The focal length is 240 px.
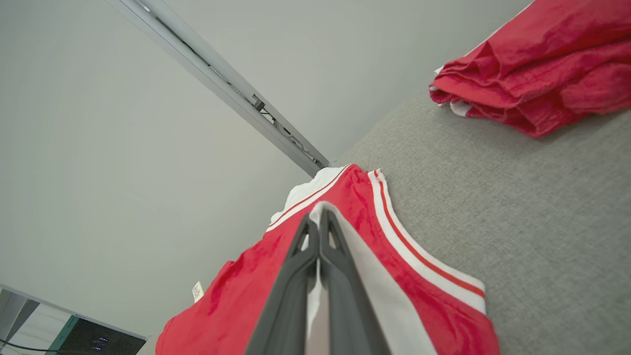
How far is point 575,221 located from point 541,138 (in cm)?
6.8

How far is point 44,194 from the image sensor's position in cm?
61.4

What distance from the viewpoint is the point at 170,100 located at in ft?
1.82

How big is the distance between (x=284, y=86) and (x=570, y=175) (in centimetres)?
52.4

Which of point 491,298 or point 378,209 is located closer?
point 491,298

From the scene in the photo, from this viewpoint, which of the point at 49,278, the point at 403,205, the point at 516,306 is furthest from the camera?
the point at 49,278

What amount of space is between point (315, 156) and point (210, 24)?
0.37 metres

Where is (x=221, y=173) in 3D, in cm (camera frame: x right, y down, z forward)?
(-25.0, -1.0, 64.8)

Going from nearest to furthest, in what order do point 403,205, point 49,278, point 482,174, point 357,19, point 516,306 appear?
point 516,306
point 482,174
point 403,205
point 357,19
point 49,278

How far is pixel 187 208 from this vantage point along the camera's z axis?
2.247 feet

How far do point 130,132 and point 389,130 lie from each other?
0.60m

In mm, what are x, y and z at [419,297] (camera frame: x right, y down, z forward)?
(66, 76, 153)

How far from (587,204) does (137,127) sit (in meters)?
0.74

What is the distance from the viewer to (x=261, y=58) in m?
0.53

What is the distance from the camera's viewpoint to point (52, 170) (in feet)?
1.93

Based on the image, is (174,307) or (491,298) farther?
(174,307)

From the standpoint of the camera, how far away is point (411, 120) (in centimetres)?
31.3

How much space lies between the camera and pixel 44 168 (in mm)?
583

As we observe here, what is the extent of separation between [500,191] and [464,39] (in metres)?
0.53

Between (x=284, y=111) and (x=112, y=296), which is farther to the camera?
(x=112, y=296)

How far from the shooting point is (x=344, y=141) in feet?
2.10

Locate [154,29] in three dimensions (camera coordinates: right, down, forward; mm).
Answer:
(-294, -271, 433)

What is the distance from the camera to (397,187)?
0.791 ft
